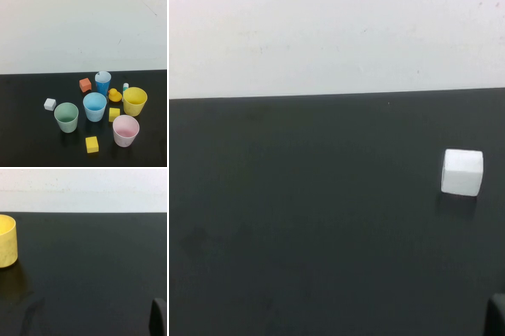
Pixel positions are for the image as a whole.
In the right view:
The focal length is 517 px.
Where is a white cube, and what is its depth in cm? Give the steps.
Position in the image: (462, 171)
Endpoints: (458, 196), (465, 150)
Apparent size = √((465 − 458)² + (196 − 150)²) = 47 px
Actual size ≈ 4.3 cm
Depth = focal length × actual size ÷ apparent size = 517 × 4.3 ÷ 47 = 47.3 cm
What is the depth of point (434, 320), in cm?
36.2
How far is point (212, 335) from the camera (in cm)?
35.1
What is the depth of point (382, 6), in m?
0.56
